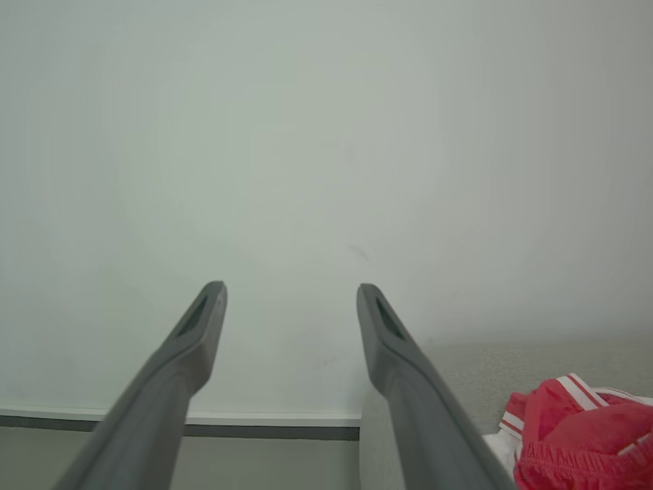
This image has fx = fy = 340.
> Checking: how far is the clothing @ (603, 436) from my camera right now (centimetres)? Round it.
~22 cm
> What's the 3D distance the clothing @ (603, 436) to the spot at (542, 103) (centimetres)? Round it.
~44 cm
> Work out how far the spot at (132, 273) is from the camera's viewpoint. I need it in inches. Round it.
~23 in
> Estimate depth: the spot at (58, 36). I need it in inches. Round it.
~18 in
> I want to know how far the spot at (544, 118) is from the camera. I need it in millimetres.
~496 mm
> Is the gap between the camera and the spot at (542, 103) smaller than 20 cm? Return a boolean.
false
